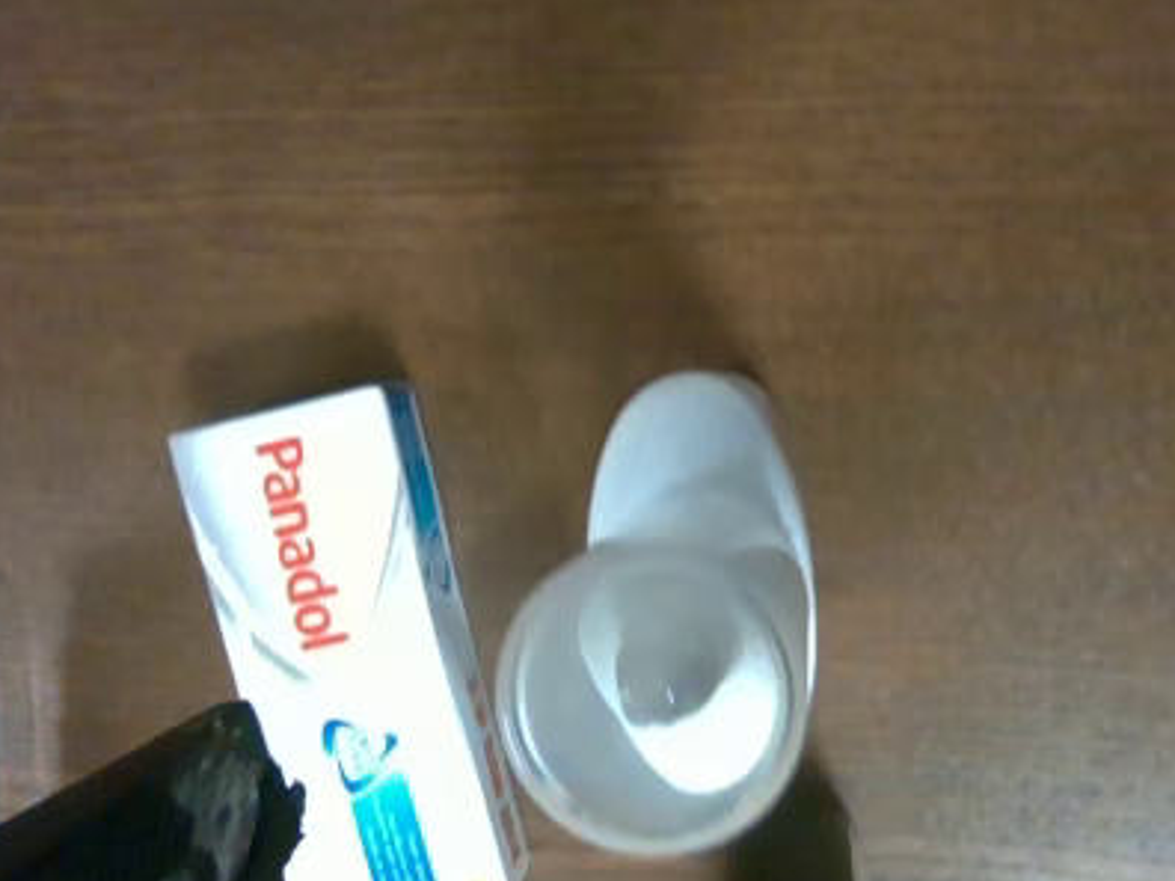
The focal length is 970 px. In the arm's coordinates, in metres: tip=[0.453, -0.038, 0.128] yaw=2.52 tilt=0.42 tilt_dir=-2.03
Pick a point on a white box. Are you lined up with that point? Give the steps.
White box: pixel (313, 499)
Spot straight below the gripper: (713, 756)
Gap right in the picture ≈ -0.096 m
Gap up in the picture ≈ 0.011 m
Picture right, in the arm's axes = (cos(yaw), sin(yaw)) = (cos(2.52), sin(2.52)) = (-0.813, 0.582)
Picture up, in the arm's axes = (-sin(yaw), cos(yaw)) = (-0.582, -0.813)
Move = gap right * picture right + gap up * picture up = -0.096 * (-0.813, 0.582) + 0.011 * (-0.582, -0.813) = (0.072, -0.065) m
New position = tip + move = (0.453, -0.038) + (0.072, -0.065) = (0.525, -0.103) m
Length of the move = sqrt(0.072^2 + (-0.065)^2) = 0.097 m
Lined up (within 0.02 m)? 0.097 >= 0.02, so no
